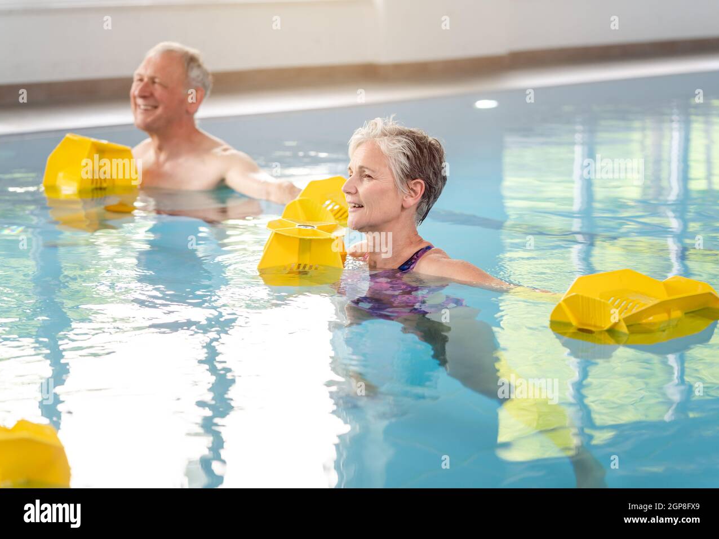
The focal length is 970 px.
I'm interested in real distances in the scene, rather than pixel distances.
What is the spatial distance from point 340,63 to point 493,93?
7.98 feet

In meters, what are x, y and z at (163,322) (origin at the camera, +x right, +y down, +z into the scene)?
(-0.72, 0.19, 3.53)

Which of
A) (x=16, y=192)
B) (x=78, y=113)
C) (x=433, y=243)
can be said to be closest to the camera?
(x=433, y=243)

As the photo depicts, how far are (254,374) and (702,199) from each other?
3497mm

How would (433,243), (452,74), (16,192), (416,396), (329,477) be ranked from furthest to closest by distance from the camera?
(452,74) > (16,192) > (433,243) > (416,396) > (329,477)

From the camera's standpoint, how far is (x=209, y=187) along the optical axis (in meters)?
5.84

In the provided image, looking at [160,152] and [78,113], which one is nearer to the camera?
[160,152]

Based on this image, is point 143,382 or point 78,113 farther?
point 78,113

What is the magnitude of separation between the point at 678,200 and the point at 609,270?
61.8 inches

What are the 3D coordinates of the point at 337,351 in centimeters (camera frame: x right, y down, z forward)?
(-7, 28, 327)

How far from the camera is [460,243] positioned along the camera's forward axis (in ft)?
15.6

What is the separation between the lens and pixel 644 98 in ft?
32.0

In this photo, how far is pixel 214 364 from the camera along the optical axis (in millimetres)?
3144

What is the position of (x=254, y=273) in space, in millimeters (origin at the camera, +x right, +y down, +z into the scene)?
(-448, 17, 4142)

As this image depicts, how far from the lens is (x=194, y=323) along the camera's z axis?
353 cm

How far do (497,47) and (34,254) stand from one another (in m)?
8.94

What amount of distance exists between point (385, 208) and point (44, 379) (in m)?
1.34

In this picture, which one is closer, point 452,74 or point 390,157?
point 390,157

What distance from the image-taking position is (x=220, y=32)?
1098 cm

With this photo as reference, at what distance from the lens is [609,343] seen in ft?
10.6

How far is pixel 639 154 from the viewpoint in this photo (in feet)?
23.1

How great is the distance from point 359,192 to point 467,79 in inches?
321

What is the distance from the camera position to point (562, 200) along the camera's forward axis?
5.67 metres
